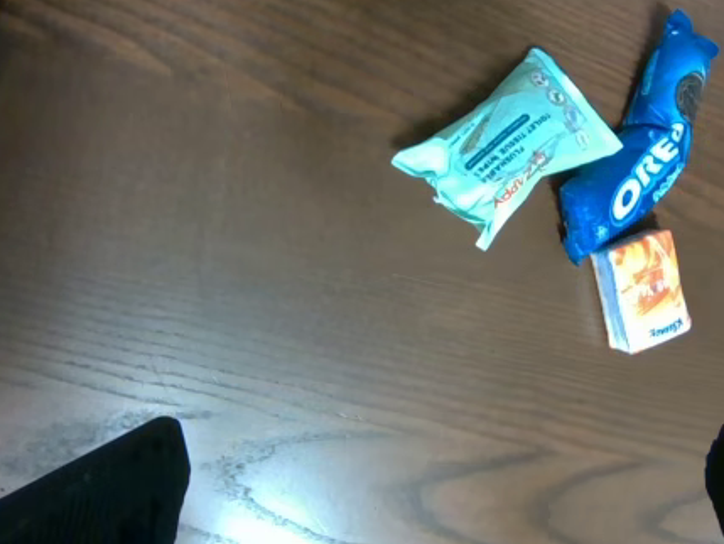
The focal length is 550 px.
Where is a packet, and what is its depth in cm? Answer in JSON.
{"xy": [535, 130], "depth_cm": 32.0}
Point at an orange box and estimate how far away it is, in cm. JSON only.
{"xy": [637, 271], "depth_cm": 36.1}
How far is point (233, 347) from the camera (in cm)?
31.6
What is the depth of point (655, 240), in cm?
36.6
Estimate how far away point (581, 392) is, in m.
0.386
